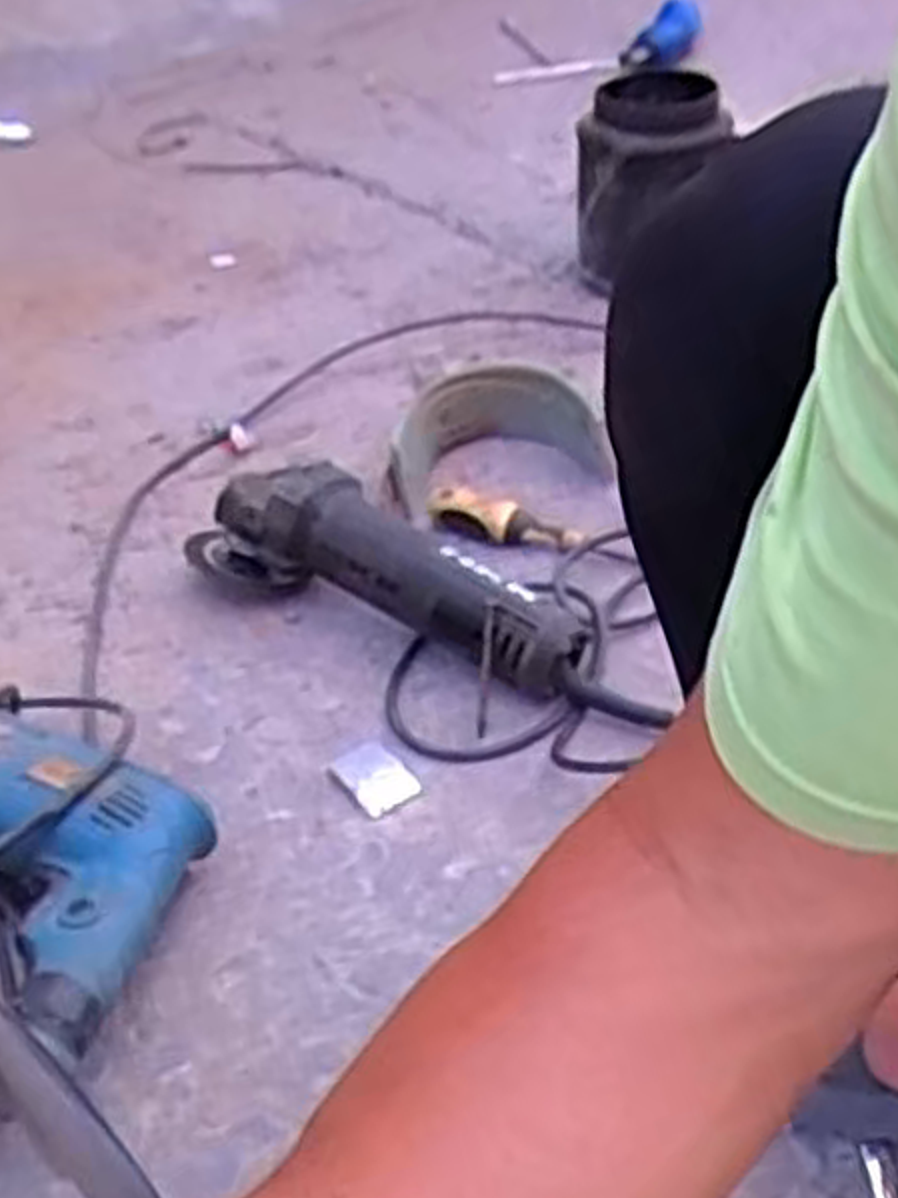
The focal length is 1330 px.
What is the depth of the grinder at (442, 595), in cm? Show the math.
Opposite edges: (213, 516), (670, 714)
True span ≈ 31.9 cm
Span in pixels = √((670 − 213)² + (714 − 516)²) = 498 px
Distance = focal length × true span / span in pixels = 1330 × 31.9 / 498 = 85.2 cm
